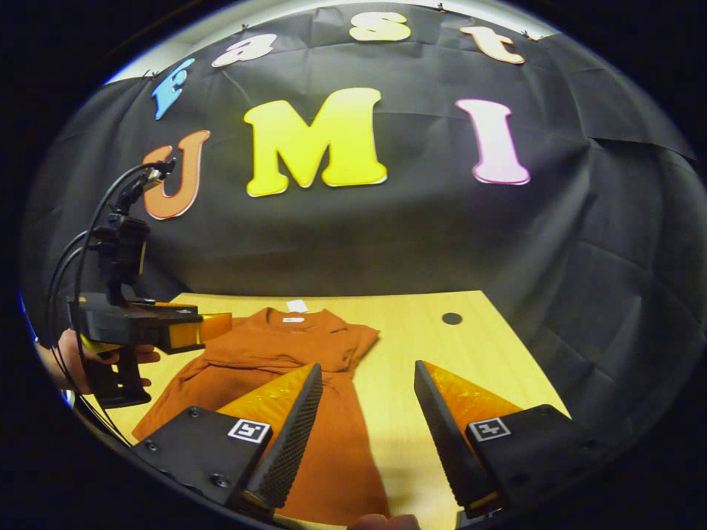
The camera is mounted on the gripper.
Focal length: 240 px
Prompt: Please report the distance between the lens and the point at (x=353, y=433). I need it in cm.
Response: 26.1 centimeters.

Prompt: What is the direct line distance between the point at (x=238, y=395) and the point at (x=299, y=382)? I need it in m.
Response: Best guess: 0.328 meters.

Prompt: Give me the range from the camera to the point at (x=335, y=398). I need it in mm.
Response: Approximately 331 millimeters.

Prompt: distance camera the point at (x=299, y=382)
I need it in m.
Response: Its depth is about 0.117 meters.

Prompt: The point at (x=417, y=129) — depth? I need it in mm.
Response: Looks like 464 millimeters.

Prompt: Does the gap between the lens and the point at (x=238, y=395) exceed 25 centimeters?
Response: Yes.

